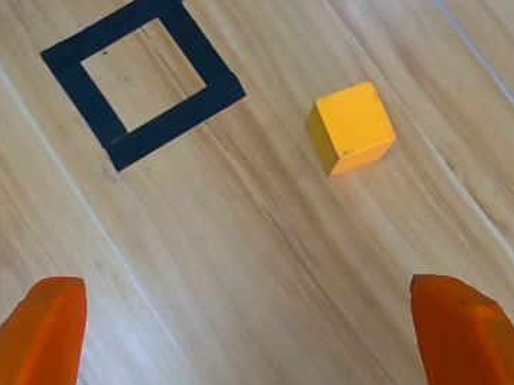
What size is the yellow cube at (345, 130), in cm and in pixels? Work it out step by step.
True size ≈ 4.7 cm
Edges: (314, 142), (385, 115)
Size in pixels = √((385 - 314)² + (142 - 115)²) = 76 px
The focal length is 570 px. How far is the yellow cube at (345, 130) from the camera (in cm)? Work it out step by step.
Distance = focal length · true size / size in pixels = 570 · 4.7 / 76 = 35.2 cm
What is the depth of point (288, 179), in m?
0.377
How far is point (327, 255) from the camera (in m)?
0.370
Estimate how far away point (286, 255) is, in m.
0.370
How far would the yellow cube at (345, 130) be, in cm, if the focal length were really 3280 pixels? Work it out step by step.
Distance = focal length · true size / size in pixels = 3280 · 4.7 / 76 = 202.8 cm
